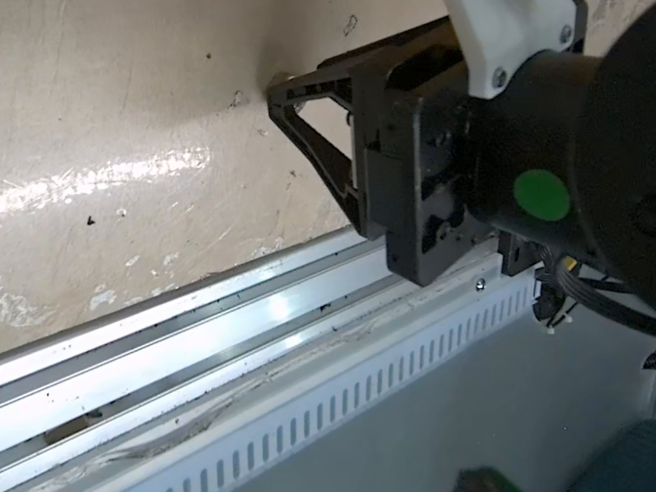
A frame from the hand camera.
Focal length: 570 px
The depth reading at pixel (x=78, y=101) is 20.3 cm.
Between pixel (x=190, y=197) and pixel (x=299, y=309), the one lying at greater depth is pixel (x=299, y=309).
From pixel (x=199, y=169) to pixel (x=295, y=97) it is 5.3 cm.
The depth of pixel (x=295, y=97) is 25.3 cm.
